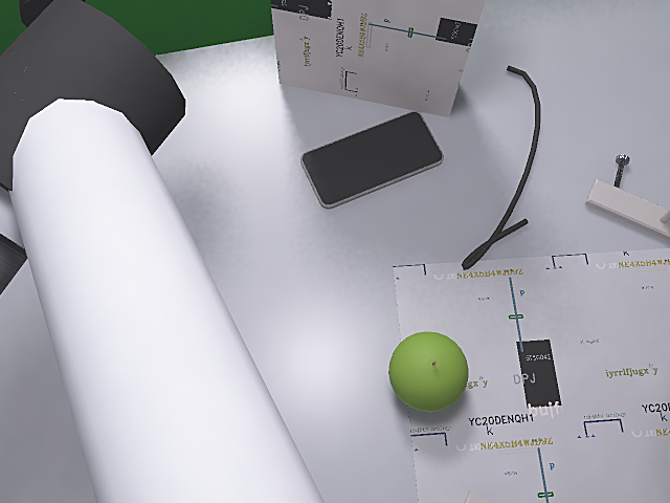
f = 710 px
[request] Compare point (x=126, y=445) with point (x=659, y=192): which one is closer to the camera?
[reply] Pretty sure it's point (x=126, y=445).
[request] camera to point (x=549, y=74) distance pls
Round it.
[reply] Roughly 82 centimeters.
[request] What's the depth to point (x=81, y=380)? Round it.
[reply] The camera is 27 centimeters from point (x=81, y=380).
